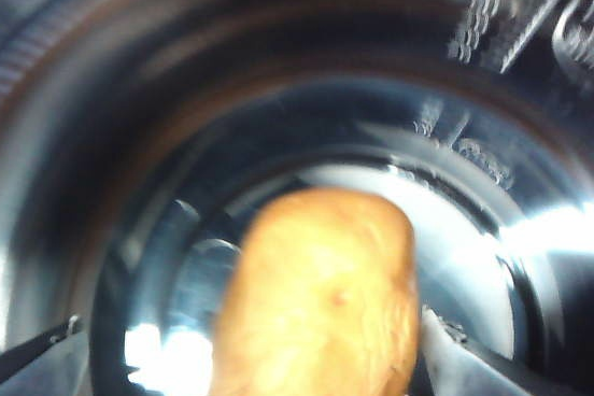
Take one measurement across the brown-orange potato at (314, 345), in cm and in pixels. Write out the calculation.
True size: about 5.0 cm
Opposite edges: (214, 334), (416, 358)
Size in the image = sqrt((416 - 214)^2 + (358 - 334)^2) = 203 px
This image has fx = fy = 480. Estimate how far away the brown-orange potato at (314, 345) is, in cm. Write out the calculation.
Depth = focal length * true size / size in the image = 480 * 5.0 / 203 = 11.8 cm
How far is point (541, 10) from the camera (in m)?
0.12
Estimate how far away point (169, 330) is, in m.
0.19
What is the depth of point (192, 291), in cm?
19.4
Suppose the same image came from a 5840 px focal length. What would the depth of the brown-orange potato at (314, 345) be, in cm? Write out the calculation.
Depth = focal length * true size / size in the image = 5840 * 5.0 / 203 = 143.8 cm
